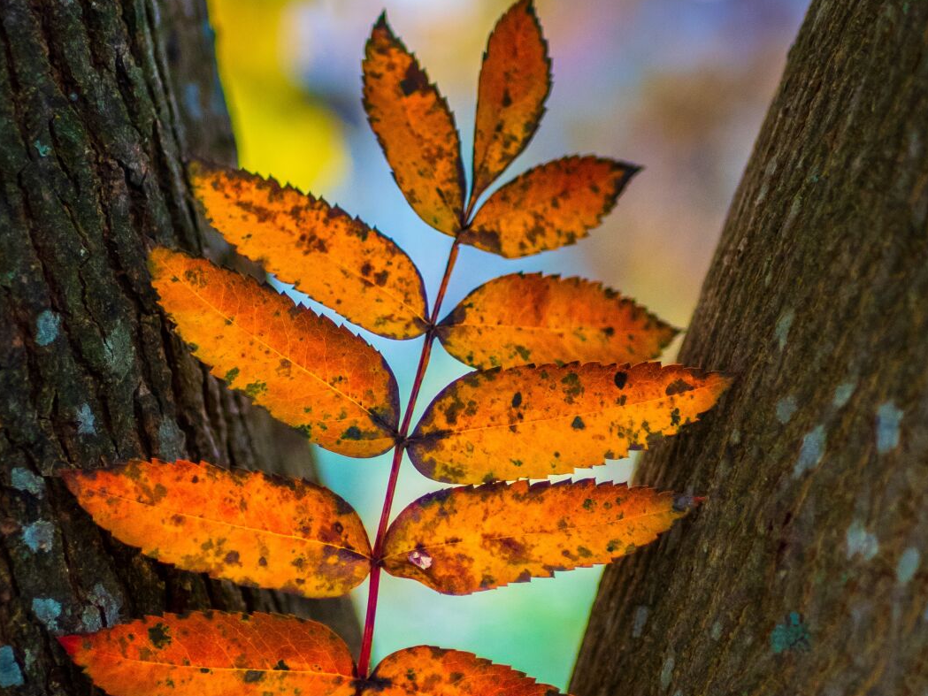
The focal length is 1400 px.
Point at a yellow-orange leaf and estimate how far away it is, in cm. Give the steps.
Pixel: (522, 531)
Edges: (382, 554), (687, 505)
Size in pixels = sqrt((687 - 382)^2 + (554 - 505)^2) = 309 px
Physical size ≈ 4.6 cm
Distance from the camera = focal length * physical size / size in pixels = 1400 * 4.6 / 309 = 20.8 cm
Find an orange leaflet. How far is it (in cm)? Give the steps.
Pixel: (556, 418)
Edges: (412, 445), (725, 384)
Size in pixels = sqrt((725 - 412)^2 + (445 - 384)^2) = 319 px
Physical size ≈ 4.7 cm
Distance from the camera = focal length * physical size / size in pixels = 1400 * 4.7 / 319 = 20.6 cm
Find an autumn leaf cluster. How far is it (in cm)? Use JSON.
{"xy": [440, 543], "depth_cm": 21.0}
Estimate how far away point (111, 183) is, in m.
0.210
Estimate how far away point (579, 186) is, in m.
0.214
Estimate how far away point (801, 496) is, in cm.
19.2
